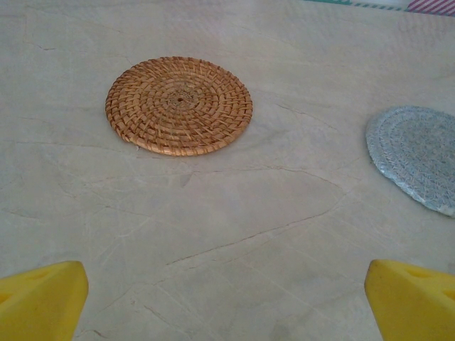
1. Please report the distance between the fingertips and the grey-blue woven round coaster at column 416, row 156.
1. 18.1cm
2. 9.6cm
1
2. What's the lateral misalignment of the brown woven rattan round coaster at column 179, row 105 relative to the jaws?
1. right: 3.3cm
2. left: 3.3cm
2
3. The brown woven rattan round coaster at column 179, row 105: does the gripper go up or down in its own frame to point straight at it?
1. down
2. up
2
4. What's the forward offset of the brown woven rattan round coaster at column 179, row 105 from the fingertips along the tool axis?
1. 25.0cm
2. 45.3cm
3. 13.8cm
3
